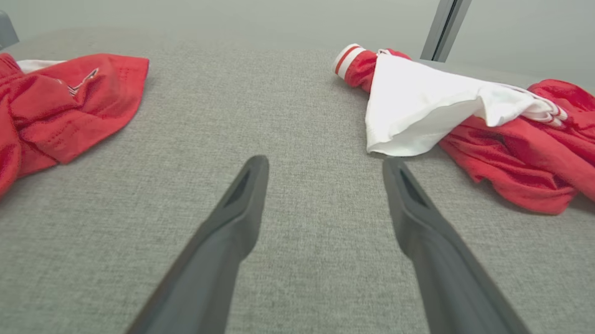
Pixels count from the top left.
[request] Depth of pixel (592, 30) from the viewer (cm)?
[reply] That's 57.6 cm.
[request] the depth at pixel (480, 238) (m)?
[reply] I'd say 0.172 m.
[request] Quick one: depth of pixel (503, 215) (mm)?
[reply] Looks like 184 mm.
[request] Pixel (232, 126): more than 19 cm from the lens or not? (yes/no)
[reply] yes
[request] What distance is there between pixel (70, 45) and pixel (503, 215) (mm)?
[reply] Straight line: 435 mm.
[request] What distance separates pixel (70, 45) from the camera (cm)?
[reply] 34.0 cm or so.
